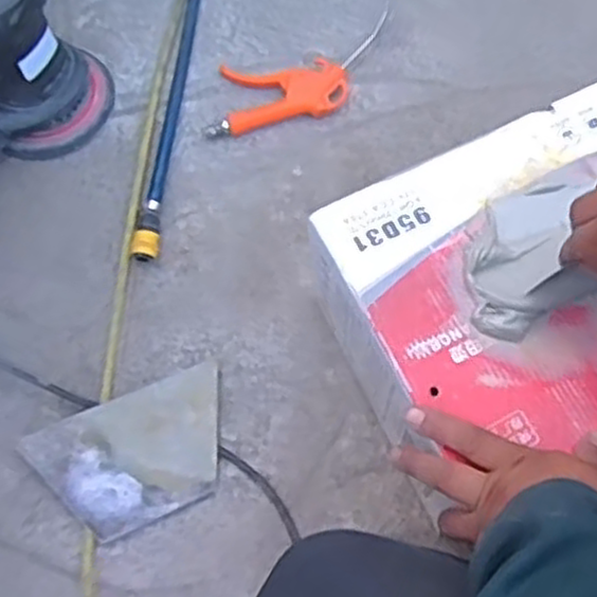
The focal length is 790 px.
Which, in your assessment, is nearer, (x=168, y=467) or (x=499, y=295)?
(x=499, y=295)

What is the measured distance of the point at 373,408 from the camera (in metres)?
0.741

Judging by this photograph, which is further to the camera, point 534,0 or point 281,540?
point 534,0

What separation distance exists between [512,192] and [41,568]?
0.498 m

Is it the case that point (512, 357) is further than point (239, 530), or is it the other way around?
point (239, 530)

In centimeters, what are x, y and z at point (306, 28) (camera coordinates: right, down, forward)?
(1.0, -31.4, 88.9)

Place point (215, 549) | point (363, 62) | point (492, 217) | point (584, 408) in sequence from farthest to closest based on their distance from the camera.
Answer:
point (363, 62) → point (215, 549) → point (492, 217) → point (584, 408)

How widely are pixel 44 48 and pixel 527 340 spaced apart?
53.7 cm

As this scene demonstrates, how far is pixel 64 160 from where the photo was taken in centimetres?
83.6

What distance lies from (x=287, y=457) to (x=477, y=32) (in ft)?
1.724

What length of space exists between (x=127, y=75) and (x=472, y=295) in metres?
0.495

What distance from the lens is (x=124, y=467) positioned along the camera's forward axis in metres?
0.718

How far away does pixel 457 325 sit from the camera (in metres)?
0.575

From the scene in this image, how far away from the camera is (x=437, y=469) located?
54.2 centimetres

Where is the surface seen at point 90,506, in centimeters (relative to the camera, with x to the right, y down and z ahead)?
(-17.3, 17.3, 71.0)

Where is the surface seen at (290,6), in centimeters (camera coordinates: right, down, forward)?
(-0.9, -34.3, 90.0)

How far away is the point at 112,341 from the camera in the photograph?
763 mm

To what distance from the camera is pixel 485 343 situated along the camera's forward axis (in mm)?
570

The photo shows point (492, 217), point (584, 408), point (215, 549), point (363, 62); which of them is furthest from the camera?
point (363, 62)

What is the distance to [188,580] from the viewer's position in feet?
2.292

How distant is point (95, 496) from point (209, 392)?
0.416ft

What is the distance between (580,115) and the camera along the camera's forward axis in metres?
0.635

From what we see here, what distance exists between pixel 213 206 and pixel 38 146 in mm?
191
